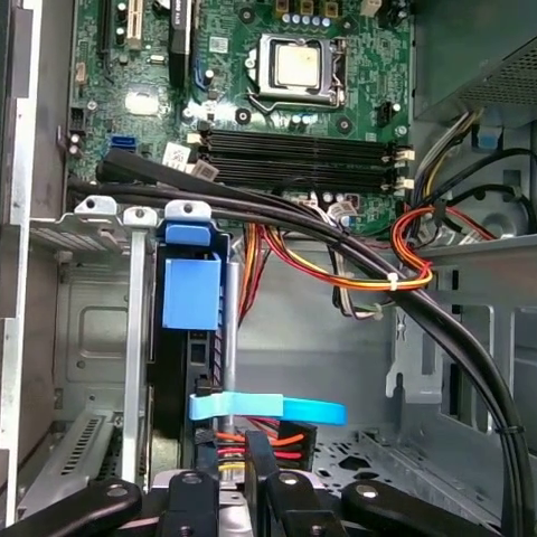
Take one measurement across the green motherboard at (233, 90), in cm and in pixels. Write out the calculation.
True size ≈ 24.6 cm
Endpoints: (71, 90), (408, 90)
Apparent size = 408 − 71 = 337 px
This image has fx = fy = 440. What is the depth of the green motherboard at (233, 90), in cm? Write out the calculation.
Distance = focal length × true size ÷ apparent size = 440 × 24.6 ÷ 337 = 32.1 cm
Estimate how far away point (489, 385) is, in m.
0.207
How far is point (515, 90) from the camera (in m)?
0.284
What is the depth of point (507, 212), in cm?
34.0
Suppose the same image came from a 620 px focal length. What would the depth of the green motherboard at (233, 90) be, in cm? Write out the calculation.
Distance = focal length × true size ÷ apparent size = 620 × 24.6 ÷ 337 = 45.3 cm
